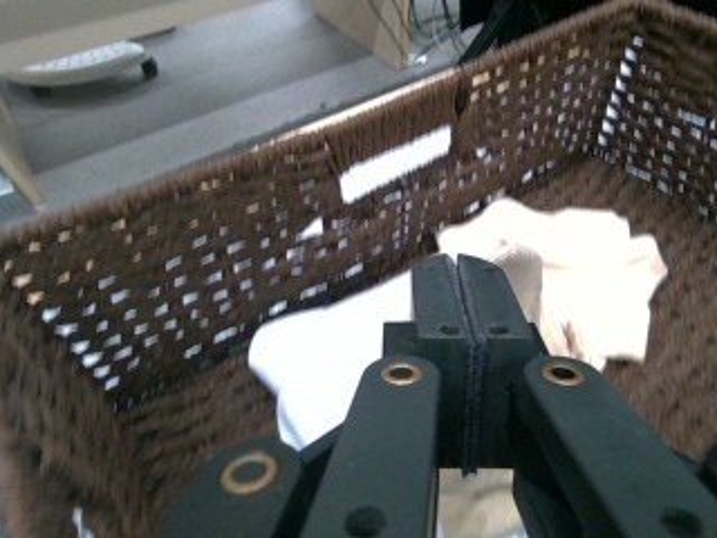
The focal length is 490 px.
Input: Which is the far one, the spot at <509, 232> or the pale peach cloth at <588, 279>? Answer null if you can't see it.
Output: the spot at <509, 232>
Input: Do you have the white cloth in sight?
Output: yes
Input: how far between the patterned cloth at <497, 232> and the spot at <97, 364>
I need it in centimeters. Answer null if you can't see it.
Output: null
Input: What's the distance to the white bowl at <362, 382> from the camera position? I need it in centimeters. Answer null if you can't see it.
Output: null
